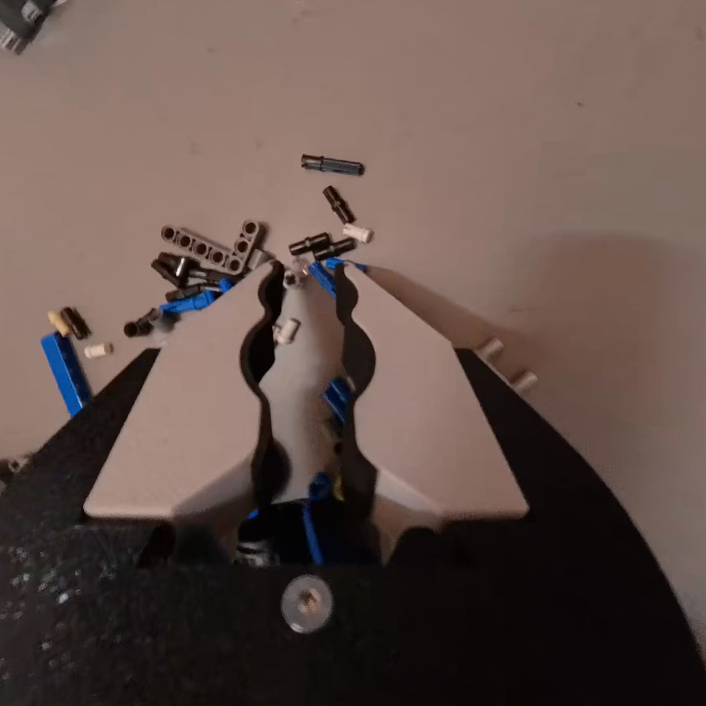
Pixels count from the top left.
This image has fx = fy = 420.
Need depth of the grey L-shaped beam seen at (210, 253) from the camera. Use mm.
163 millimeters
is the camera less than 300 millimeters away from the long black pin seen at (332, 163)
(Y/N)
Y
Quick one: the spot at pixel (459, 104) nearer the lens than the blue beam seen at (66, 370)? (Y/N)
Y
